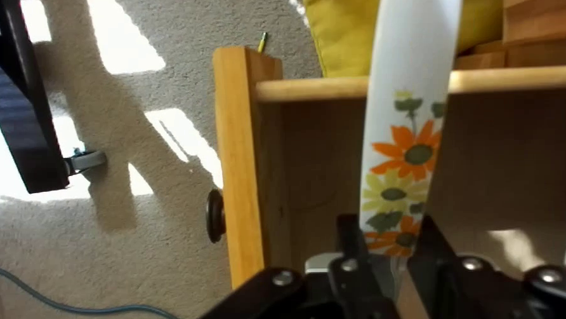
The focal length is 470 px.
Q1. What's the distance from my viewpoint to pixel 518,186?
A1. 29.5 cm

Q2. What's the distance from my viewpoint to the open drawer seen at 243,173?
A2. 17.9 cm

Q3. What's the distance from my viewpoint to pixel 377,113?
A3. 12.9 cm

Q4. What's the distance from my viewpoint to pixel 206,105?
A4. 88.2 cm

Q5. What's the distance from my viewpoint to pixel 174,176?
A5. 91.3 cm

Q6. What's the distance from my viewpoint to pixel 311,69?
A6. 85.6 cm

